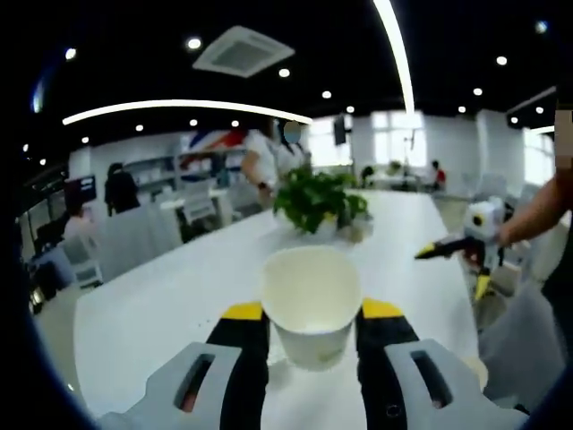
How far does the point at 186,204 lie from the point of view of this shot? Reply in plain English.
Measured from the camera, the point at 186,204 is 92.1 in away.

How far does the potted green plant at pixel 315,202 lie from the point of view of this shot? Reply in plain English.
Measured from the camera, the potted green plant at pixel 315,202 is 25.7 in away.

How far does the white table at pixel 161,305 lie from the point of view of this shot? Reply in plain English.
Measured from the camera, the white table at pixel 161,305 is 16.1 in away.

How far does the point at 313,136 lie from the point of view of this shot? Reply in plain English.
Measured from the camera, the point at 313,136 is 229.1 in away.

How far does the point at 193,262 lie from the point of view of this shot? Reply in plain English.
Measured from the camera, the point at 193,262 is 26.9 in away.

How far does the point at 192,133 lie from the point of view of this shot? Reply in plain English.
Measured from the camera, the point at 192,133 is 167.4 in away.

